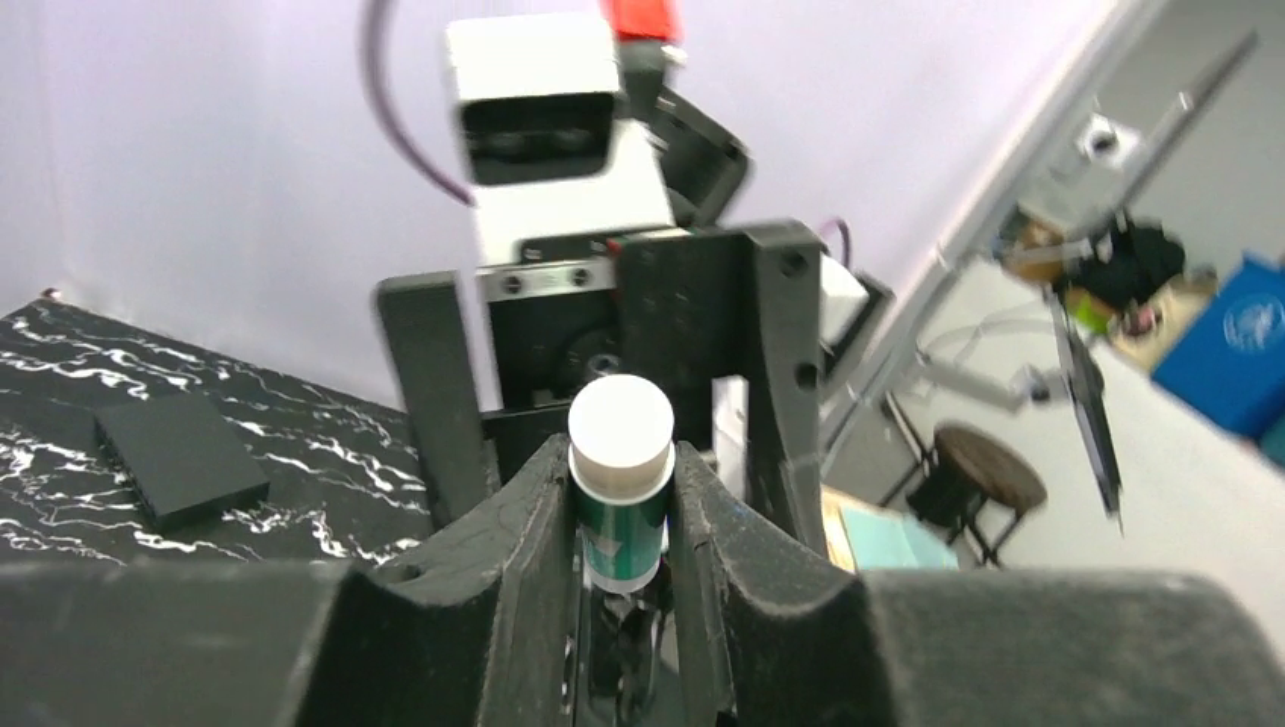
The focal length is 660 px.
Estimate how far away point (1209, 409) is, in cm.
206.1
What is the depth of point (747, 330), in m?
0.197
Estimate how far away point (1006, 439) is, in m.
2.808
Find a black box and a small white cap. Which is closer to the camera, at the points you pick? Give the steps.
Black box: at (176, 447), depth ≈ 65.5 cm
Small white cap: at (622, 412), depth ≈ 11.0 cm
Compare the depths: 11.0 < 65.5
Closer to the camera: small white cap
